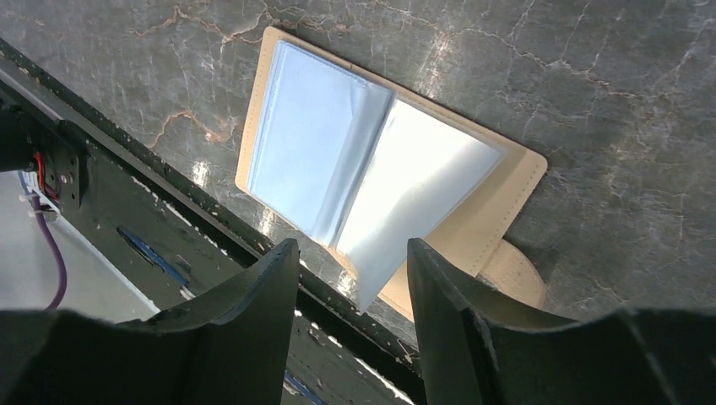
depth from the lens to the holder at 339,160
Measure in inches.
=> 7.5 inches
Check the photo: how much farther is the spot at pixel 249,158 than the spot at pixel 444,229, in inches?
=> 2.1 inches
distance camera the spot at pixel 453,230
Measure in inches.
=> 6.9 inches
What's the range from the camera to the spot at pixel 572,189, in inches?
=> 5.9 inches
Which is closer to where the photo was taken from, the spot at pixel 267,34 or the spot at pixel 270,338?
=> the spot at pixel 270,338
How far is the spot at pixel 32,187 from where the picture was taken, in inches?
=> 17.2 inches
